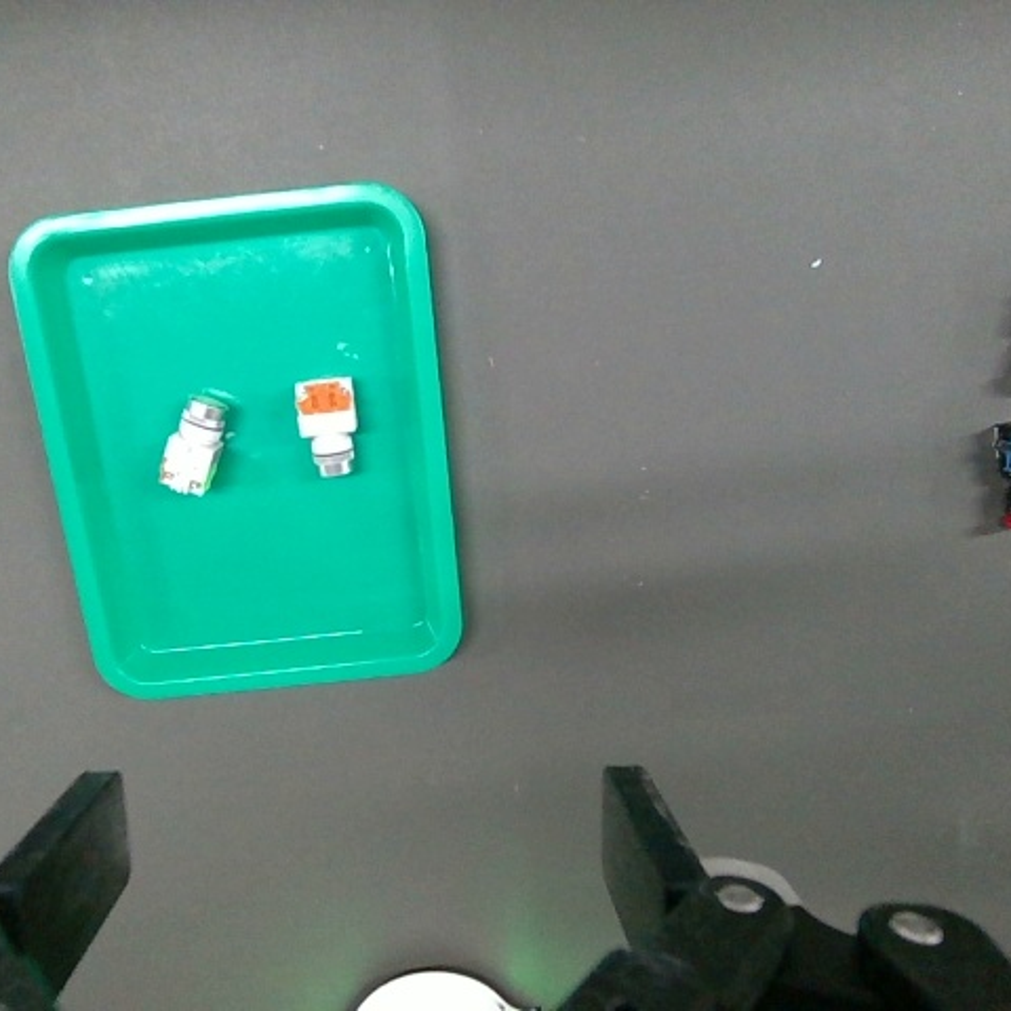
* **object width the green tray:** 0.264 metres
